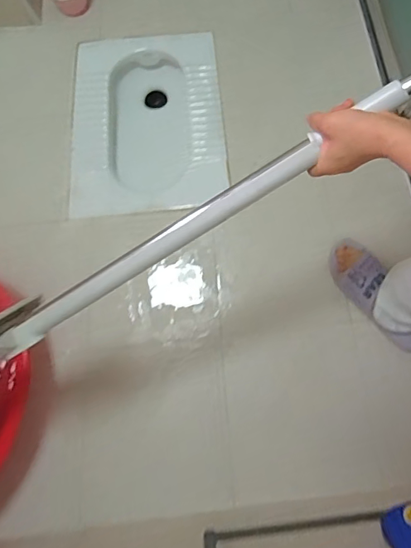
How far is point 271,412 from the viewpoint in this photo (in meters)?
1.09

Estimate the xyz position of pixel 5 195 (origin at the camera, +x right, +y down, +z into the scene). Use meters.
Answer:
(-0.509, -0.229, 1.164)

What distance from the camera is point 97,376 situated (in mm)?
1129

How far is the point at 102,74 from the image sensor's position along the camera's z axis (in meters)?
1.22

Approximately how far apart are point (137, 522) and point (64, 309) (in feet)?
2.08

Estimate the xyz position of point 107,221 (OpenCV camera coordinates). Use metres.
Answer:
(-0.246, -0.163, 1.165)

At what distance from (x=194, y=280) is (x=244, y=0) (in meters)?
0.89

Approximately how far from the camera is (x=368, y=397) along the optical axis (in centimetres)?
107.1

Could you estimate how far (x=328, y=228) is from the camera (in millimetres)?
1120

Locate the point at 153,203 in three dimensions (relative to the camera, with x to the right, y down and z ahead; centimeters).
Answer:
(-13.4, -21.0, 117.2)

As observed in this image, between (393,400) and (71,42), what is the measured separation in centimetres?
126.3

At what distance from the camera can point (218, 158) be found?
118.1 cm

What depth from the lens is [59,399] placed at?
112.7cm

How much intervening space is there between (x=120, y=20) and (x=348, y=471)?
4.255ft

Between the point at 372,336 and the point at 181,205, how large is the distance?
55.1cm

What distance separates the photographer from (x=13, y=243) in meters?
1.13

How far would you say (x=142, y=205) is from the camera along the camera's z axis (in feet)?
3.85
